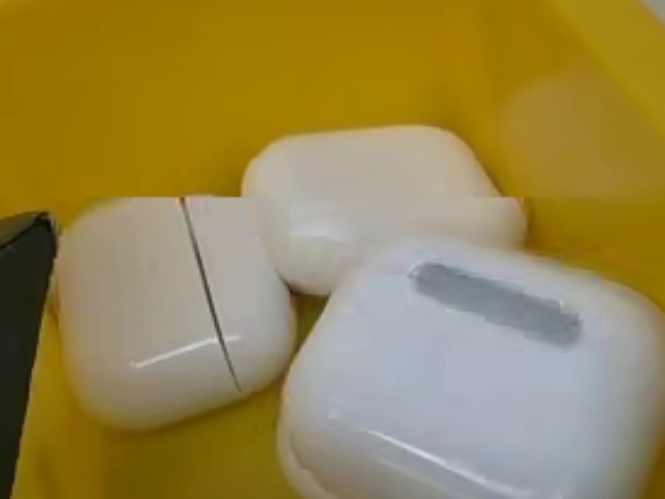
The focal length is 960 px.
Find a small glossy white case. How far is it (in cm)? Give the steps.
Location: (476, 410)
Edge pixels: (318, 325), (642, 487)
Size in pixels = √((642 − 318)² + (487 − 325)²) = 362 px
True size ≈ 5.1 cm
Depth = focal length × true size / size in pixels = 960 × 5.1 / 362 = 13.5 cm
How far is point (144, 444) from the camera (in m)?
0.175
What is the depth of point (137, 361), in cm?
17.1
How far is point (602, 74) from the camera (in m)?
0.133
